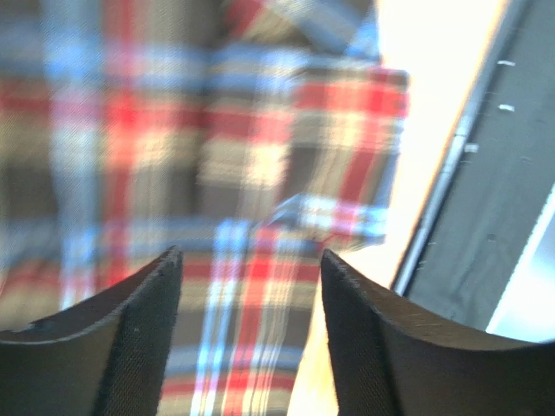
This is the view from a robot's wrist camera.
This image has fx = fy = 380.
Of pixel (15, 190) and pixel (291, 386), which sits deeper in the scene?
Answer: Pixel (291, 386)
What depth would a depth sensor at the camera report for pixel (10, 141) in mm? No need to be exact.
Answer: Approximately 222 millimetres
Tell me whether pixel (284, 193) is closer to the camera than pixel (484, 353). (yes/no)
Answer: No
Is distance camera to pixel (79, 199) smaller than 500 millimetres? (yes/no)
Answer: Yes
